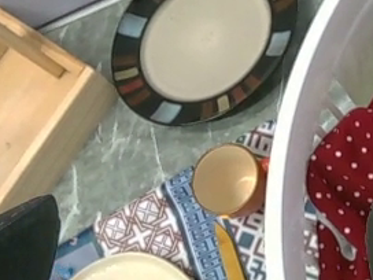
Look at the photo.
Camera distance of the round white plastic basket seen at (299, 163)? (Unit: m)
Around 0.342 meters.
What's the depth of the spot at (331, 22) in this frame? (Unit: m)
I'd say 0.354 meters.
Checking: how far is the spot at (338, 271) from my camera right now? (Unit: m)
Around 0.328 meters.
